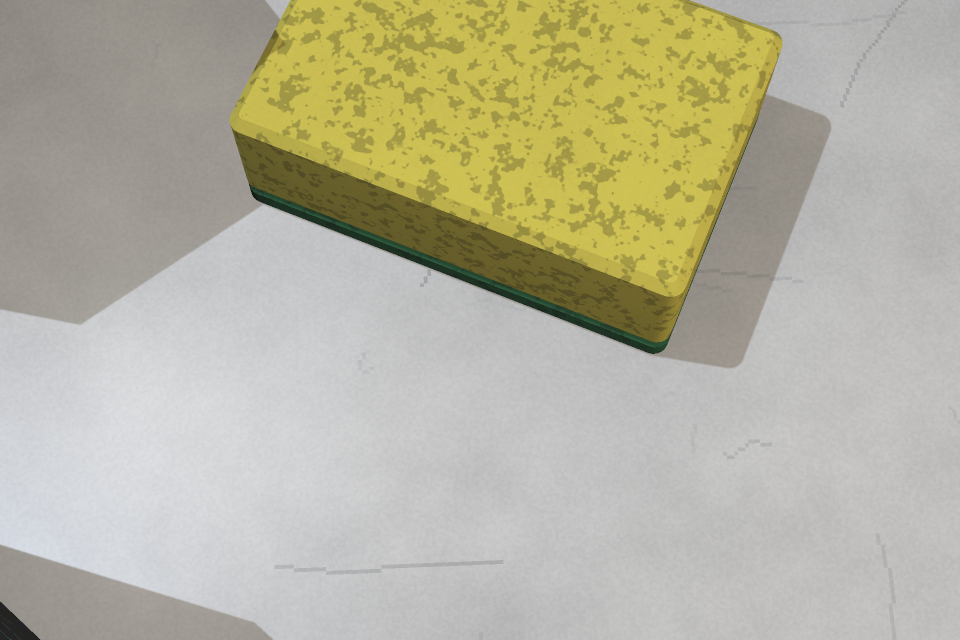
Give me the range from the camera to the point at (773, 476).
roughly 32.9 cm
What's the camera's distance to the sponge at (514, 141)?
roughly 31.5 cm
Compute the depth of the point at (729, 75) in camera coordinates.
roughly 32.0 cm
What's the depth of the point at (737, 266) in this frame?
roughly 34.4 cm
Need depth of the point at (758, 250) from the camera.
roughly 34.5 cm
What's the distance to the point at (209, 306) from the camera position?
roughly 34.1 cm
